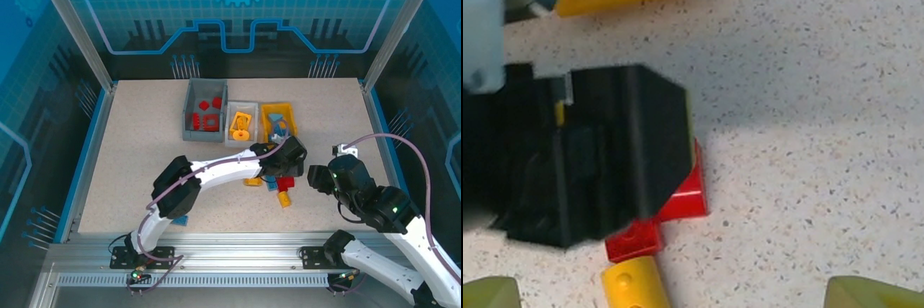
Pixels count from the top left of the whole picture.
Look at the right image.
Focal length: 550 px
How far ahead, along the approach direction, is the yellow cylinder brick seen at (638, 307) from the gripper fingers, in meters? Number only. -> 0.157
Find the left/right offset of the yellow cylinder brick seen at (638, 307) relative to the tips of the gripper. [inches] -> left 0.6
